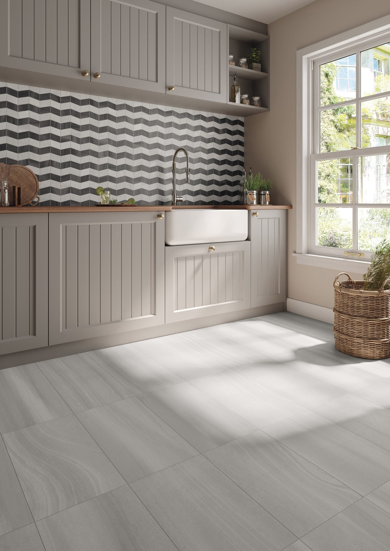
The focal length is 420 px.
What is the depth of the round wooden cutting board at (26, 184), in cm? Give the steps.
Endpoints: (23, 165), (23, 205)
Actual size: about 27.3 cm
Size in the image = 205 - 165 = 40 px
Distance from the camera = focal length * actual size / size in the image = 420 * 27.3 / 40 = 286.6 cm
